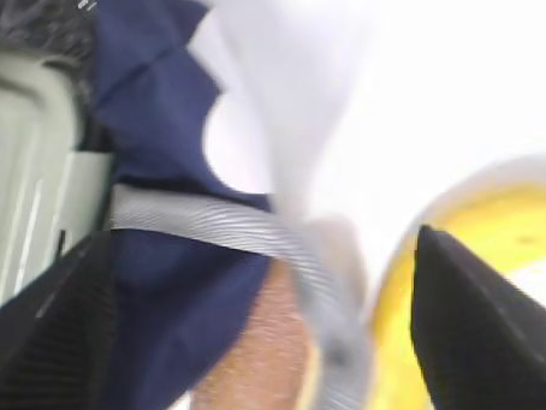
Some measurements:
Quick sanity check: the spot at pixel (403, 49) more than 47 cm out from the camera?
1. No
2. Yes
1. No
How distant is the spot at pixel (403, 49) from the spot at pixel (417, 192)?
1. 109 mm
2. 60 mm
2. 60 mm
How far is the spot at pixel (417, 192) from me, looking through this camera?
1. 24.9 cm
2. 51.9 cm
1. 24.9 cm
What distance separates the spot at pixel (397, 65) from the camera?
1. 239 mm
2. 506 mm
1. 239 mm
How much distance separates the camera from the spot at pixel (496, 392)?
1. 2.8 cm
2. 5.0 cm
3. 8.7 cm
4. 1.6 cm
3. 8.7 cm
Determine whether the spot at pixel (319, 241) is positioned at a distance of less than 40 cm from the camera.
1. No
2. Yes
2. Yes
